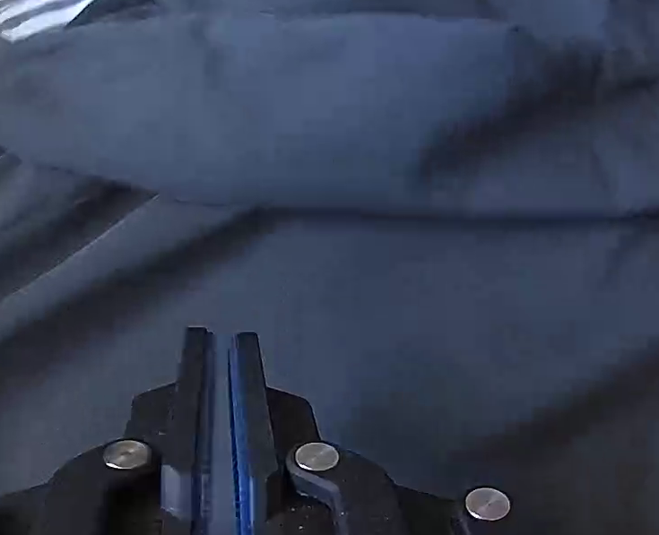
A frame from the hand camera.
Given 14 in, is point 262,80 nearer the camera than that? Yes
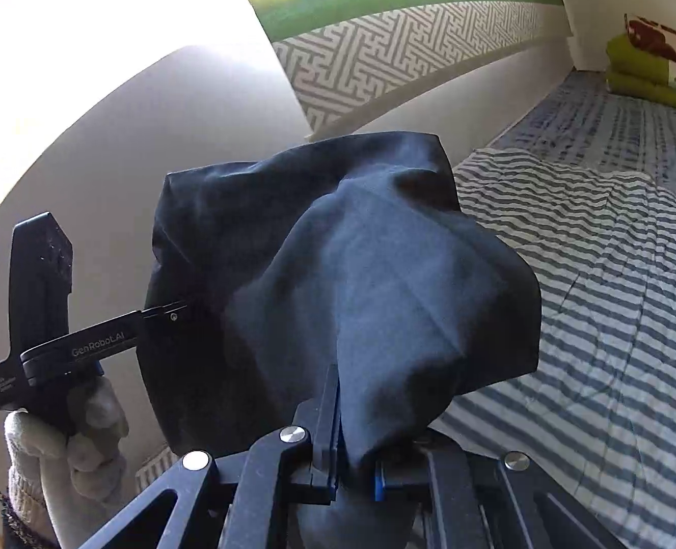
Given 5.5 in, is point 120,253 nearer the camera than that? No
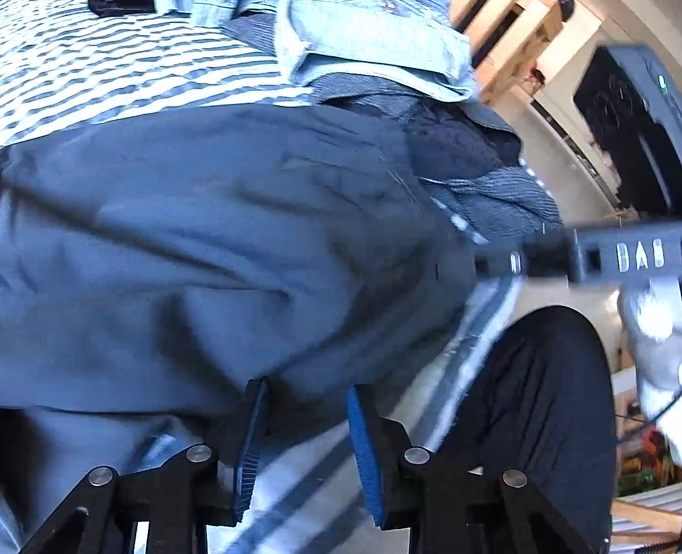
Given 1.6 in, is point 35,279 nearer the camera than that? No
